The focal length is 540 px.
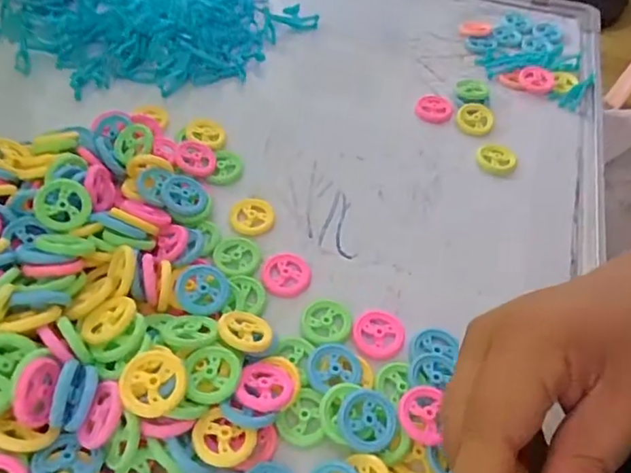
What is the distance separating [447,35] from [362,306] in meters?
0.32

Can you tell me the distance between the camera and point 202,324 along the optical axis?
294 millimetres

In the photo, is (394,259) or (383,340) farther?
(394,259)

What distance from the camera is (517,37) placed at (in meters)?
0.52

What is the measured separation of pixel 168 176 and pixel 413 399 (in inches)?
8.14

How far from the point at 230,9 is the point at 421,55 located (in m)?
0.18

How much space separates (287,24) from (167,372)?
0.37 m

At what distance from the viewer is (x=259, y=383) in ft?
0.90

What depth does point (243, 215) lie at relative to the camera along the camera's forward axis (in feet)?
1.19

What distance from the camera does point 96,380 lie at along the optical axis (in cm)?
25.8

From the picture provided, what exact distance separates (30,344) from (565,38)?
531 mm

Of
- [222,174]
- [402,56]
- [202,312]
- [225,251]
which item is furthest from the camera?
[402,56]

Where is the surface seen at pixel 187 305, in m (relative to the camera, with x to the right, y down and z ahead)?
(-0.071, 0.038, 0.299)

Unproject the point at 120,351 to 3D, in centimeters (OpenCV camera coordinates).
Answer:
(-9.6, 5.6, 26.6)

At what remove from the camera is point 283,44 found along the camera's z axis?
505 millimetres

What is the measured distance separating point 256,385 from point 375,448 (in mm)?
66

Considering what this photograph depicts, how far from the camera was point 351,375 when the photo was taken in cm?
29.2

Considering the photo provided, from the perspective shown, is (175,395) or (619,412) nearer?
(619,412)

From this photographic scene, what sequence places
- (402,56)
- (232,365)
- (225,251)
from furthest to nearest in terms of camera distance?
(402,56) > (225,251) > (232,365)

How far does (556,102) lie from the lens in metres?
0.47

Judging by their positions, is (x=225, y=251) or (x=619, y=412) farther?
(x=225, y=251)

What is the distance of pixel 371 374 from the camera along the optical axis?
0.972 feet

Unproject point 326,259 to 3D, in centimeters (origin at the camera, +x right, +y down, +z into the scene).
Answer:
(0.7, 1.5, 34.9)
